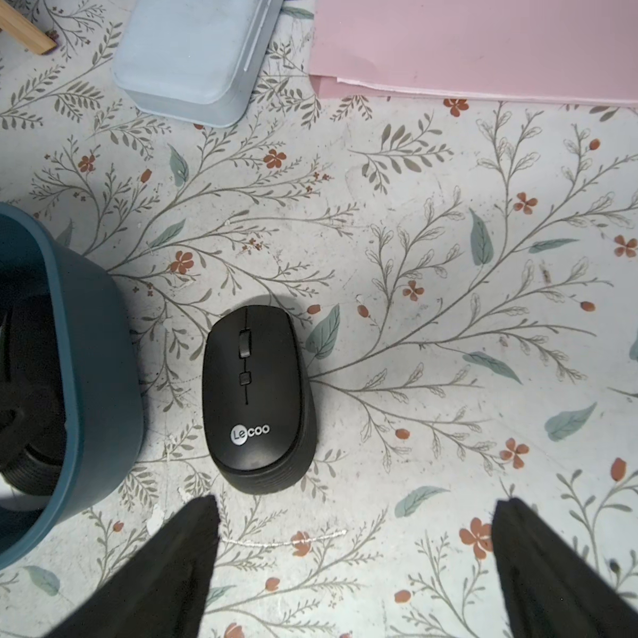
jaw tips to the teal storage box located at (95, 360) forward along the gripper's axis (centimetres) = 8.6
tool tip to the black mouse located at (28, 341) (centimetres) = 20.2
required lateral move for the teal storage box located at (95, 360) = left
